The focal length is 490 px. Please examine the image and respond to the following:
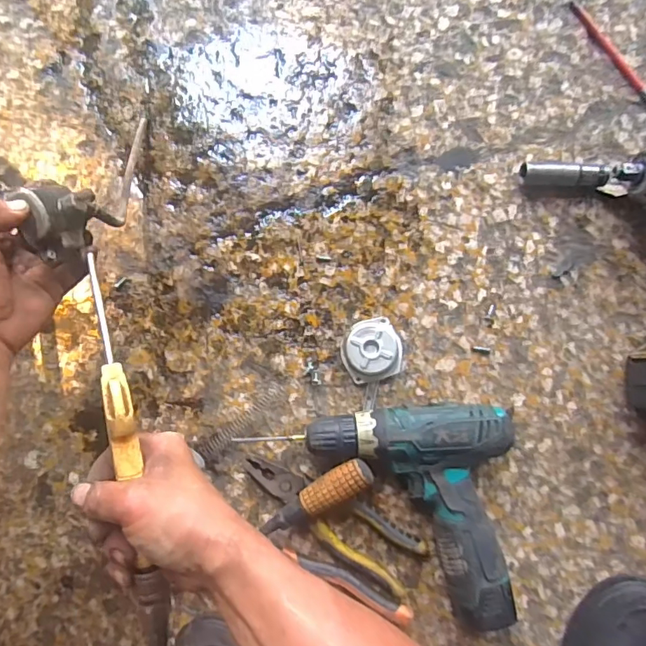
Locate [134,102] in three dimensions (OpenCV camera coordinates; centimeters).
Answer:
(-22.2, -25.8, 54.3)

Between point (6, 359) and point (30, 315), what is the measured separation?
0.038 metres

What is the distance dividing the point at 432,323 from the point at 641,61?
34.6cm

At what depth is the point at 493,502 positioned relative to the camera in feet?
1.690

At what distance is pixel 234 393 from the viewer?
524 millimetres

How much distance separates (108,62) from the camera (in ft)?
1.793

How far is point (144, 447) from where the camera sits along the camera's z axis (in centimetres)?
33.1

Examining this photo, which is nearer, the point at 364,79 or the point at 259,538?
the point at 259,538

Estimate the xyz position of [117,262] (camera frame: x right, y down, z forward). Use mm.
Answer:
(-238, -69, 538)

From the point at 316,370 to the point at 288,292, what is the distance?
89 mm

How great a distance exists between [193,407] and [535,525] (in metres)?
0.360

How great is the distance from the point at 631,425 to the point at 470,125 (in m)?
0.341

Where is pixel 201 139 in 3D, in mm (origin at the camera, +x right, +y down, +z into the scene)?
(-142, -209, 542)

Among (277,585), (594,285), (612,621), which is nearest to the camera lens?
(277,585)

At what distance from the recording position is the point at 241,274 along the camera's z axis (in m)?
0.533

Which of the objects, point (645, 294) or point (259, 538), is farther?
point (645, 294)

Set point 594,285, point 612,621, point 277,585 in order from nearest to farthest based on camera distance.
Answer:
point 277,585
point 612,621
point 594,285

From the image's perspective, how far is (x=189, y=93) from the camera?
1.778 feet

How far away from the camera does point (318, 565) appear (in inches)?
19.43

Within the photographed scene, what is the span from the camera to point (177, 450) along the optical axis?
33.4 cm

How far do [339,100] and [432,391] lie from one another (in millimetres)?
331

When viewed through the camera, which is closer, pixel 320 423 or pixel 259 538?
pixel 259 538

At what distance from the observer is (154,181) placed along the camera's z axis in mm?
540
